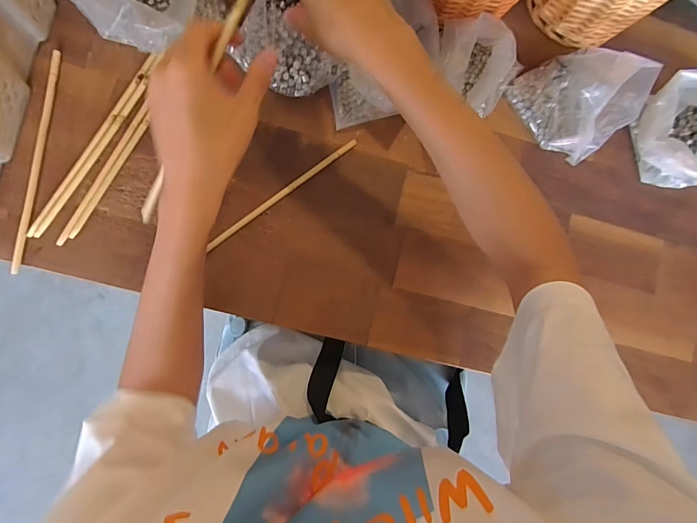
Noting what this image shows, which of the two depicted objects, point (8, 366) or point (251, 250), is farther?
point (8, 366)

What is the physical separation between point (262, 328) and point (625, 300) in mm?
515

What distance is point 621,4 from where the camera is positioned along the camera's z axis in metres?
0.432

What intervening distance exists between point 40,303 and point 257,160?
109.4 cm

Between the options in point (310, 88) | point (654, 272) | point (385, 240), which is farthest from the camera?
point (654, 272)

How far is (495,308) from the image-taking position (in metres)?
0.476

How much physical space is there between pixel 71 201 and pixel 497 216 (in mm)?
439

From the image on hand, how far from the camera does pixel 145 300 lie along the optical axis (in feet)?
1.120

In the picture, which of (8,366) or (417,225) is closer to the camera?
(417,225)

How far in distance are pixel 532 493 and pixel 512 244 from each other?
0.193 meters

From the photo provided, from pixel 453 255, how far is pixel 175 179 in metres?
0.324

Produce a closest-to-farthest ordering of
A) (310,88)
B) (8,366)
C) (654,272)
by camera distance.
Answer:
(310,88), (654,272), (8,366)

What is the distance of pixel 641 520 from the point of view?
0.202 metres

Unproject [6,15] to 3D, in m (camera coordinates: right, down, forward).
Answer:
(-0.321, -0.231, 0.356)

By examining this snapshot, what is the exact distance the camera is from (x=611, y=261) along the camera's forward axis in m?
0.510

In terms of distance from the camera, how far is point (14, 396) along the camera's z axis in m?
1.104

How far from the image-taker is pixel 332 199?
458 millimetres

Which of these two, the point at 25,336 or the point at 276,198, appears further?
the point at 25,336

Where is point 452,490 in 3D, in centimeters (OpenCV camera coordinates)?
(7.2, 15.8, 26.3)

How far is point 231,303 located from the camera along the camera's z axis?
43.0 cm

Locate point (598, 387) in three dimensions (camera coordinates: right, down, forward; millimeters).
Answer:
(165, 83, 252)

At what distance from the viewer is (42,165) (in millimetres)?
413

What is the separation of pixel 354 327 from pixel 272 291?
10.4 cm
